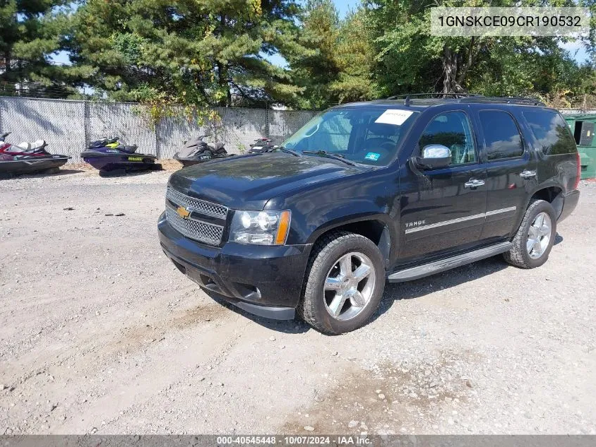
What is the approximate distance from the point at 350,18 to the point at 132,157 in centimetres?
1658

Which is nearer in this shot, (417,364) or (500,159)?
(417,364)

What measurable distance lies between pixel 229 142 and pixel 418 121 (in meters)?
15.1

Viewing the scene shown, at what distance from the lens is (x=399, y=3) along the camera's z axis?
19.0 metres

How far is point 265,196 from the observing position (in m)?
3.48

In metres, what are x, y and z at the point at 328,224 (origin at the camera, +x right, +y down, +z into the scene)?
(0.23, 0.01, 3.64)

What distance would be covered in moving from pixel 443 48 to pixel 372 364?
16.9 metres

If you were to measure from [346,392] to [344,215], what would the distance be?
132cm

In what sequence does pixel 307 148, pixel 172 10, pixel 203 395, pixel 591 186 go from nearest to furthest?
1. pixel 203 395
2. pixel 307 148
3. pixel 591 186
4. pixel 172 10

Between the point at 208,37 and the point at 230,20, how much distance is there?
1.75 m

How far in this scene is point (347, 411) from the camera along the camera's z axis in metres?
2.97

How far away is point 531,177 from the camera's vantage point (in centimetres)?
531

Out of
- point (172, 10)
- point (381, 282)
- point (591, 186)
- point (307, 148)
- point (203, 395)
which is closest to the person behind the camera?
point (203, 395)

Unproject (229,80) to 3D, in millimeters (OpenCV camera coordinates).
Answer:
(-2758, -5713, 18623)

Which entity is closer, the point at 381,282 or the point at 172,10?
the point at 381,282

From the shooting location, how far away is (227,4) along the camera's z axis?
1642 cm

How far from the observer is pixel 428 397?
10.3ft

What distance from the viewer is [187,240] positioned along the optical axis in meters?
3.93

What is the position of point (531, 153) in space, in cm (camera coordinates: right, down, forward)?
(268, -80, 534)

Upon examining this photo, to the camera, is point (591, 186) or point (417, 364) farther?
point (591, 186)

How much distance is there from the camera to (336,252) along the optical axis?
3.70 meters

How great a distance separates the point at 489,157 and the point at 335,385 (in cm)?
299

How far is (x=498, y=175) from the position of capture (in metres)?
4.90
